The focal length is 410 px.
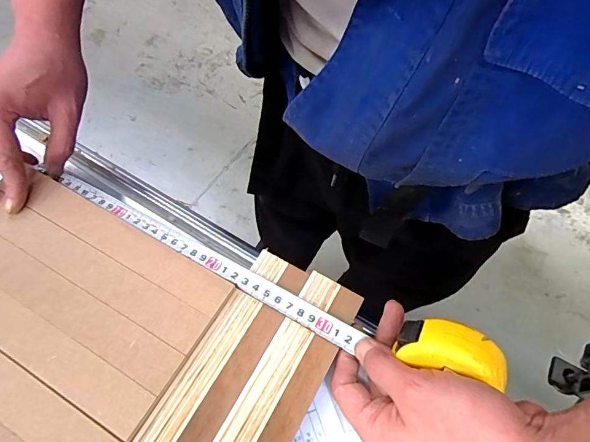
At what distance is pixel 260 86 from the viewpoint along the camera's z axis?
1689mm

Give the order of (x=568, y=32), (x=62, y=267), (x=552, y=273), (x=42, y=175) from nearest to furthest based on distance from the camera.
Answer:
1. (x=568, y=32)
2. (x=62, y=267)
3. (x=42, y=175)
4. (x=552, y=273)

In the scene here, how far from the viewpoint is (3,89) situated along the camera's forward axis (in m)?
0.309

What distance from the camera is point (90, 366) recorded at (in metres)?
0.273

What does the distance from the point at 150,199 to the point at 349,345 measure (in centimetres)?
25.6

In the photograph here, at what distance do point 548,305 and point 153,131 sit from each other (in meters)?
1.488

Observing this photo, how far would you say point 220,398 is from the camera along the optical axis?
276 millimetres

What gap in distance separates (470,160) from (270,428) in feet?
0.686

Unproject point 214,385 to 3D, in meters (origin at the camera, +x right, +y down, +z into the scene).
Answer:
(-0.056, 0.114, 0.280)

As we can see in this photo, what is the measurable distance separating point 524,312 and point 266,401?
1.254 metres

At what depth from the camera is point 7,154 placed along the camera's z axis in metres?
0.321

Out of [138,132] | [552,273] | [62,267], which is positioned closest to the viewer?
[62,267]

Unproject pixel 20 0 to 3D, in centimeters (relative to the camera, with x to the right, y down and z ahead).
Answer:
(-22.3, -17.9, 32.9)

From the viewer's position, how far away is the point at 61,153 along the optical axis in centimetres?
35.3

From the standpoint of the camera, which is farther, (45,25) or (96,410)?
(45,25)

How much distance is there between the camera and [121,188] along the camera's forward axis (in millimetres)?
413

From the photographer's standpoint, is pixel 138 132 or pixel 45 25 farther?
pixel 138 132

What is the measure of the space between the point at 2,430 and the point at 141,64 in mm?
1667

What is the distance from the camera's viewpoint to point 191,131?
5.130 ft

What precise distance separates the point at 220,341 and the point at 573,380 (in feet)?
1.075

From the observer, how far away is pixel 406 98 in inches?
8.13

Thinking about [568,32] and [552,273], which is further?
[552,273]

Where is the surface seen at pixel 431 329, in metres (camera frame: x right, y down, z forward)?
(0.086, 0.068, 0.255)
